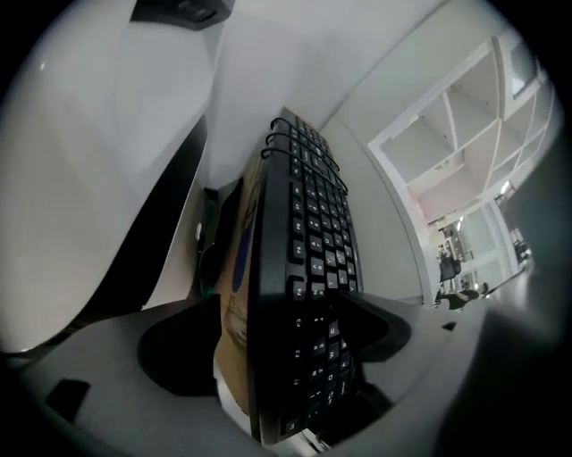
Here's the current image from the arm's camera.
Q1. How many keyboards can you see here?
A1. There is one keyboard in view.

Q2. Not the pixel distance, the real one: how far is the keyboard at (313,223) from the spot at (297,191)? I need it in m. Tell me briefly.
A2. Around 0.034 meters.

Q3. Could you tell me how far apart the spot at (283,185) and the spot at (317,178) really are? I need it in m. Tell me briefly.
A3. I'd say 0.056 meters.

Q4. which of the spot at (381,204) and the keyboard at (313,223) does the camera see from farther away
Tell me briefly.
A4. the spot at (381,204)

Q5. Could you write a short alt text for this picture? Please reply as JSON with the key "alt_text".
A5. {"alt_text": "Wide-angle view from a gripper camera of a black keyboard held between two dark fingertips, with white shelving in the background."}

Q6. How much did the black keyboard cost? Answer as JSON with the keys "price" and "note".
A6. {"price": null, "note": "The photo doesn't show what the keyboard cost, so I can't tell."}

